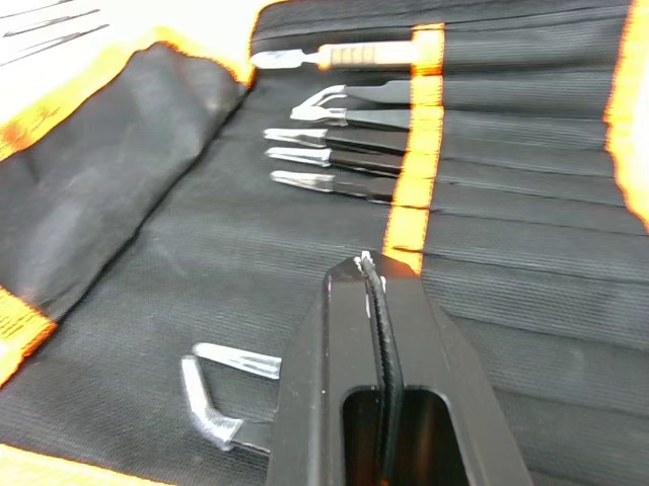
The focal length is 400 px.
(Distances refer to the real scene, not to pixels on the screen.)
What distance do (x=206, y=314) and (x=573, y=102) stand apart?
14.3 centimetres

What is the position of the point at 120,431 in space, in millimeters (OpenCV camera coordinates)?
(-44, 41, 86)

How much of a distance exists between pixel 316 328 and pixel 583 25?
0.482ft

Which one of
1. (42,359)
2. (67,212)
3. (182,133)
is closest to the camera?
(42,359)

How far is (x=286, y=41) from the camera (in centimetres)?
17.6

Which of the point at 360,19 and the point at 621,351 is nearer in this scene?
the point at 621,351

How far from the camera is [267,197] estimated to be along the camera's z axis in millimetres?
134

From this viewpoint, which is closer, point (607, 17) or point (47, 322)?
point (47, 322)

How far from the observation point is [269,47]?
180mm

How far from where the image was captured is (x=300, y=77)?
0.177 metres

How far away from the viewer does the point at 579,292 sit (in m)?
0.099

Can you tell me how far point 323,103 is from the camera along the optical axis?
0.168 metres

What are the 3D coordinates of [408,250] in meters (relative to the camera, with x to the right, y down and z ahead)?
(0.024, 0.003, 0.113)

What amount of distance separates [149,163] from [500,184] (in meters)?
0.122

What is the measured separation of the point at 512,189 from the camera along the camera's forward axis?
12.6 centimetres

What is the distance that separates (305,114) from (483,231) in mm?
89

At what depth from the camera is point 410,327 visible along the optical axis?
0.218 ft

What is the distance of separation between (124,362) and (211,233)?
4.3cm

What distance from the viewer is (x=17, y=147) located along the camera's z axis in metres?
0.120

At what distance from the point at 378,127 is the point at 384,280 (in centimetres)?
9.5

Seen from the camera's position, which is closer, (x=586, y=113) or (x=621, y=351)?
(x=621, y=351)

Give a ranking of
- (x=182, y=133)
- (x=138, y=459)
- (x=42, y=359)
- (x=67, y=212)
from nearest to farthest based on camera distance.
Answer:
(x=138, y=459)
(x=42, y=359)
(x=67, y=212)
(x=182, y=133)

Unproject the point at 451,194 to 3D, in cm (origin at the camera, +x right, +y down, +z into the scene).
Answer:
(4.1, -1.5, 12.6)
